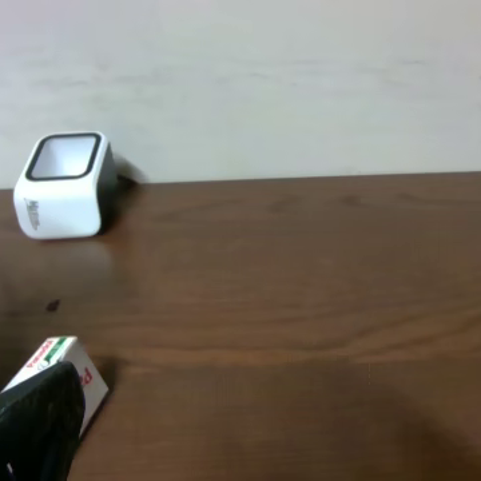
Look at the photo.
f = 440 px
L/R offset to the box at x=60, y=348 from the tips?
Left 5.6 inches.

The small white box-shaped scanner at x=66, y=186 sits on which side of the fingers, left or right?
Left.

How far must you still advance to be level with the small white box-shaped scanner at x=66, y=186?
14.5 inches.

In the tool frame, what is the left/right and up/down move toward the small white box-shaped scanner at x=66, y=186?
Left 9.6 inches; down 2.7 inches.

